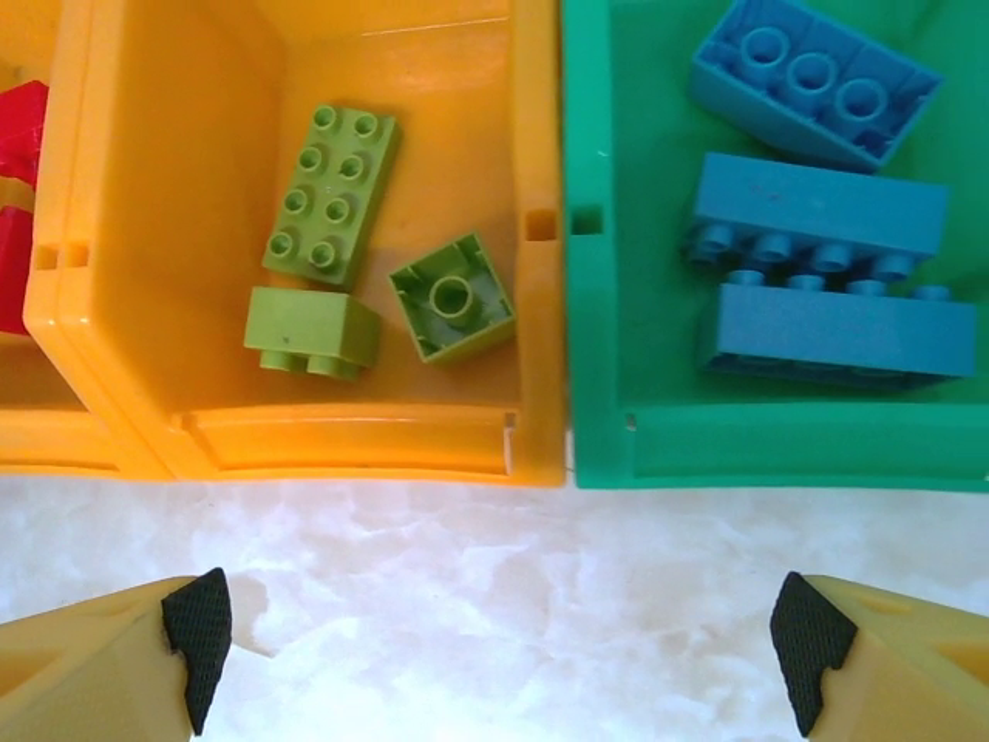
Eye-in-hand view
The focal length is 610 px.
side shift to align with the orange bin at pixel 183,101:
left: 9 cm
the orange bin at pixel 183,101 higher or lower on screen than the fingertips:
higher
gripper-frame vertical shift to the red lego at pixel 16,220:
up: 3 cm
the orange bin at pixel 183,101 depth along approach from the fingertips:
13 cm
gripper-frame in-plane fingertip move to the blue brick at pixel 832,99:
right: 10 cm; up: 7 cm
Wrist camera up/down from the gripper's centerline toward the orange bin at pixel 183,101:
up
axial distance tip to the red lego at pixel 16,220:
15 cm
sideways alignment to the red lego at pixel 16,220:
left: 17 cm
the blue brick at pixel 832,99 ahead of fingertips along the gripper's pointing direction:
13 cm
